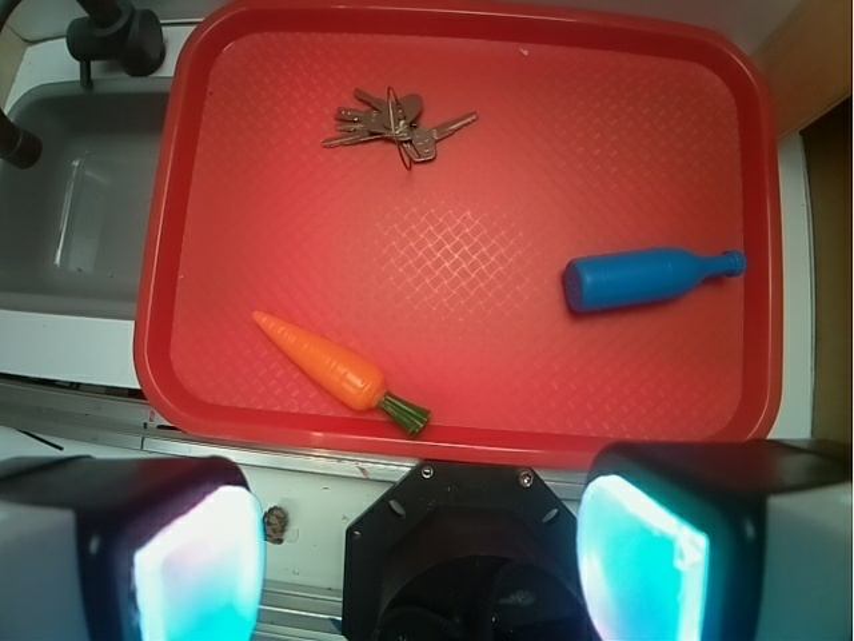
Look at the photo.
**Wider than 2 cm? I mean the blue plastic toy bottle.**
yes

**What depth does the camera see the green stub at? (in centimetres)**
27.2

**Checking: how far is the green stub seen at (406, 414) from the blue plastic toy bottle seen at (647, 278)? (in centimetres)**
16.7

